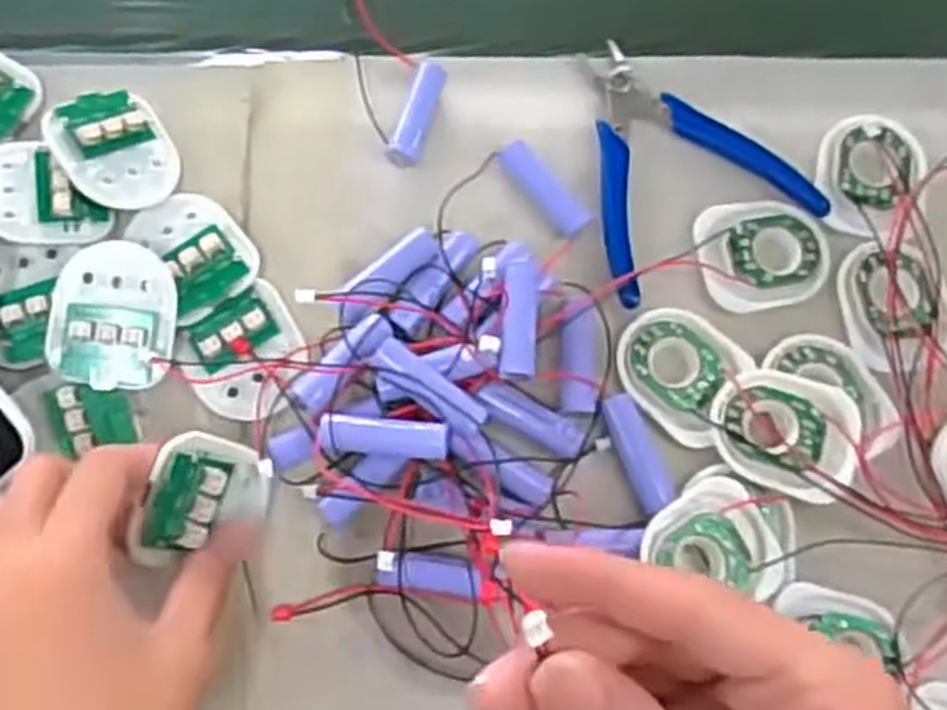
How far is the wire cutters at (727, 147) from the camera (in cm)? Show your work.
Edge pixels: (587, 59), (830, 211)
Actual span ≈ 12.9 cm
Apparent span = √((830 − 587)² + (211 − 59)²) = 287 px
Focal length ≈ 990 px
Depth = focal length × actual span / apparent span = 990 × 12.9 / 287 = 44.5 cm
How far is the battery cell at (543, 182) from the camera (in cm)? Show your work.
Edge pixels: (504, 145), (583, 230)
Actual span ≈ 5.1 cm
Apparent span = √((583 − 504)² + (230 − 145)²) = 116 px
Depth = focal length × actual span / apparent span = 990 × 5.1 / 116 = 43.5 cm
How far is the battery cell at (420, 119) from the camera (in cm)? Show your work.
Edge pixels: (435, 60), (397, 164)
Actual span ≈ 5.0 cm
Apparent span = √((435 − 397)² + (164 − 60)²) = 111 px
Depth = focal length × actual span / apparent span = 990 × 5.0 / 111 = 44.6 cm
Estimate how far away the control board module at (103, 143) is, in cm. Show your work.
Edge pixels: (80, 95), (152, 206)
Actual span ≈ 5.7 cm
Apparent span = √((152 − 80)² + (206 − 95)²) = 132 px
Depth = focal length × actual span / apparent span = 990 × 5.7 / 132 = 42.8 cm
